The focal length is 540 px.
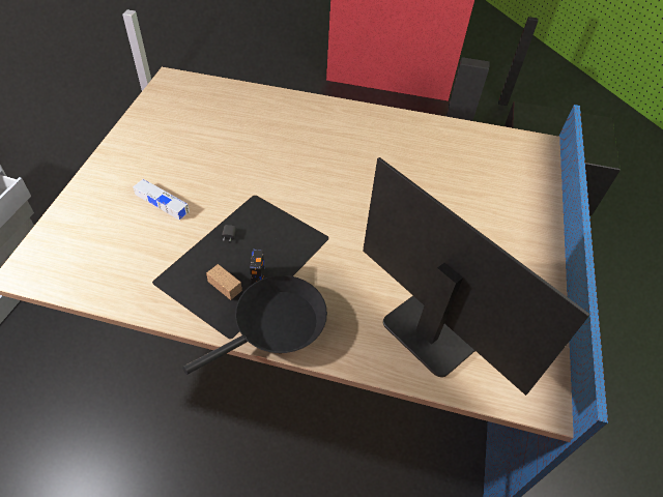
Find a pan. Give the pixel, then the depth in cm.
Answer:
(275, 318), 143.4 cm

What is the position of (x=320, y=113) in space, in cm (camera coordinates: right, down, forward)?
(-4.1, -50.8, 202.0)

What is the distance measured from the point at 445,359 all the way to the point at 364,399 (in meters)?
0.843

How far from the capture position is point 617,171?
2.626m

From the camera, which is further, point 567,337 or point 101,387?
point 101,387

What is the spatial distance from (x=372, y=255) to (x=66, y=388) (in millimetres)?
1428

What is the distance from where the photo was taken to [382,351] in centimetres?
139.5

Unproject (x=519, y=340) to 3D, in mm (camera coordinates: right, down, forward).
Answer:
(400, 196, 1169)

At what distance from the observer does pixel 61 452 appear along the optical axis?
193.7 centimetres

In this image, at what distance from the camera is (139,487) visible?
6.171ft

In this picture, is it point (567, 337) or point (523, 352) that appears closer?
point (567, 337)

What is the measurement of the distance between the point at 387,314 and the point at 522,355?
1.249ft

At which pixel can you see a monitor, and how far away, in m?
(462, 288), 1.232 m

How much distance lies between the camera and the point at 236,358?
2.222 metres

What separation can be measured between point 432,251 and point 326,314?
1.092 ft

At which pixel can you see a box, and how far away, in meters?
(257, 265), 1.440 meters

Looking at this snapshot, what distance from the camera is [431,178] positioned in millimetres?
1822

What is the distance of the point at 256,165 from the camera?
1.821m

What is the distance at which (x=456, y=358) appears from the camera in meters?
1.383

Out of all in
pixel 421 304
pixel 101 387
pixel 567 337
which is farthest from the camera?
pixel 101 387
